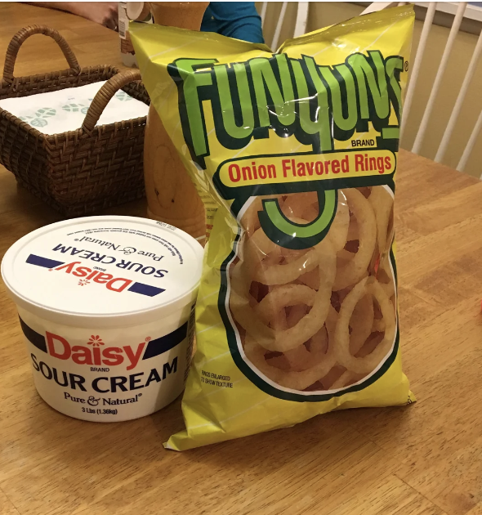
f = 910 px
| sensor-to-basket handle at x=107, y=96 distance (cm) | 95.2 |
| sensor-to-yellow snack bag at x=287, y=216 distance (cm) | 75.1 |
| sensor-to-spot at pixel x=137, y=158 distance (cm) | 103.2 |
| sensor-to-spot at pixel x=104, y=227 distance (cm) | 85.2 |
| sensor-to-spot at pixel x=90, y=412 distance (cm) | 77.0 |
